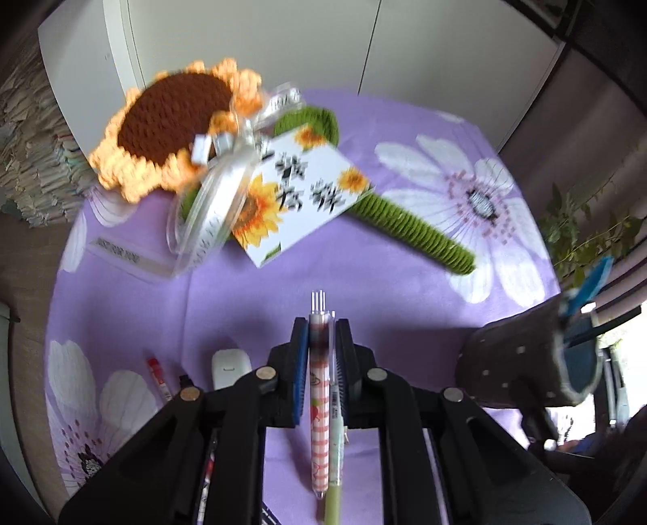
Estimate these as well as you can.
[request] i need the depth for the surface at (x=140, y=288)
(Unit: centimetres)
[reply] In this image, the depth of the surface at (x=140, y=288) is roughly 15.7 cm.
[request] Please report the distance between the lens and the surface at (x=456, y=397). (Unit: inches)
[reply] From where the picture was taken, the surface at (x=456, y=397) is about 2.5 in away.
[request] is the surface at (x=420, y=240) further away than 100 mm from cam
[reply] yep
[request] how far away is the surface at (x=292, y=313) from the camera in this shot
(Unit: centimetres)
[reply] The range from the camera to the surface at (x=292, y=313) is 16.8 cm.
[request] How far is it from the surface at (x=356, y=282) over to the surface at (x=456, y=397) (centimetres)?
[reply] Taking depth into account, the surface at (x=356, y=282) and the surface at (x=456, y=397) are 12.5 cm apart.
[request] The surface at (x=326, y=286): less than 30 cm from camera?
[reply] yep
